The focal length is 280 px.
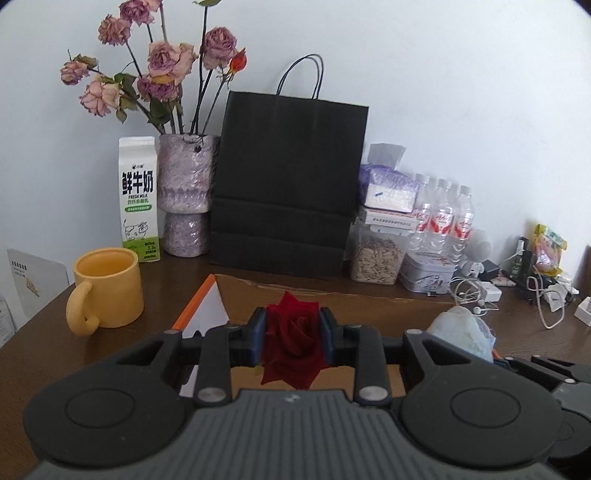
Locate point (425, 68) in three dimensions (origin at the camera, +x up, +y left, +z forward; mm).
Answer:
(407, -303, 482)

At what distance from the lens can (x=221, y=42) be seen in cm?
32.5

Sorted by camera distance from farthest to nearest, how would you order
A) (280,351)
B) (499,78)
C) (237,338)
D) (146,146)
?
(499,78) > (146,146) > (280,351) > (237,338)

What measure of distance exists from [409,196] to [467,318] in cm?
34.4

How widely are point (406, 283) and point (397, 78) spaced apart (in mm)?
448

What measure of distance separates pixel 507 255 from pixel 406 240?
438 mm

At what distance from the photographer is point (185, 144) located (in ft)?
1.442

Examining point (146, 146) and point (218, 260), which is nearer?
point (146, 146)

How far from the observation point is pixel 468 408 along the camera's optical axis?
0.046 metres

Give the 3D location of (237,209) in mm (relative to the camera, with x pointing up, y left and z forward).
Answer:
(68, 102, 495)

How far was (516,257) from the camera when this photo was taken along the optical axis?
601 mm

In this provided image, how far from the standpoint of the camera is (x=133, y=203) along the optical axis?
16.84 inches

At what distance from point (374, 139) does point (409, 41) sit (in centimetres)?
26.9

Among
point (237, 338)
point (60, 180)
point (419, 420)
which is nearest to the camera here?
point (419, 420)

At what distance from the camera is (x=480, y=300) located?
18.86 inches

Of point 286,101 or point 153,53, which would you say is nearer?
point 153,53

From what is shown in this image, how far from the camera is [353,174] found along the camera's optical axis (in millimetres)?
459

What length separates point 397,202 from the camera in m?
0.460

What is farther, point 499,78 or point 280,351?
point 499,78

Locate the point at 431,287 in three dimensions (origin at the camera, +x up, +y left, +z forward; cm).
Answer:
(-8.4, -28.2, 51.0)

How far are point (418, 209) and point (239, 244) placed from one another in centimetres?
38.7

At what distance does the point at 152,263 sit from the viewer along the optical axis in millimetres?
482
